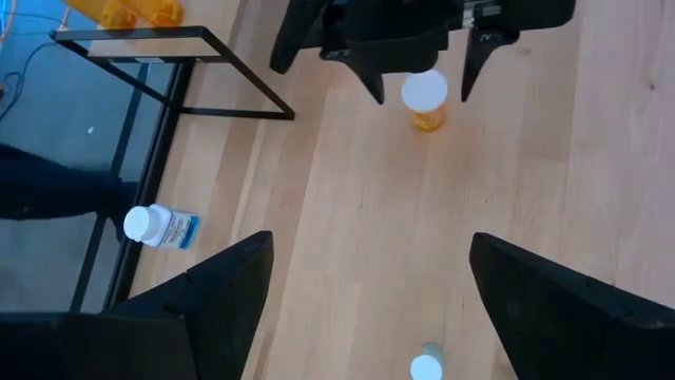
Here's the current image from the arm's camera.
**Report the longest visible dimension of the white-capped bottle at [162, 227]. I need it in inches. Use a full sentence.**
Physically, the white-capped bottle at [162, 227] is about 3.5 inches in length.

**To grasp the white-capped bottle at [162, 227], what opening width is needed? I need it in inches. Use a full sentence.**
Measured across, the white-capped bottle at [162, 227] comes to 1.9 inches.

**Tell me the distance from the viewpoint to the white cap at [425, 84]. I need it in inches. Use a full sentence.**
The white cap at [425, 84] is at a depth of 13.4 inches.

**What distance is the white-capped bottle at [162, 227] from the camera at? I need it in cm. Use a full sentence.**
The white-capped bottle at [162, 227] appears at a camera distance of 41.8 centimetres.

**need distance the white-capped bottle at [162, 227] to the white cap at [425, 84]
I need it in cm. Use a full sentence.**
The actual distance between the white-capped bottle at [162, 227] and the white cap at [425, 84] is close to 34.7 centimetres.

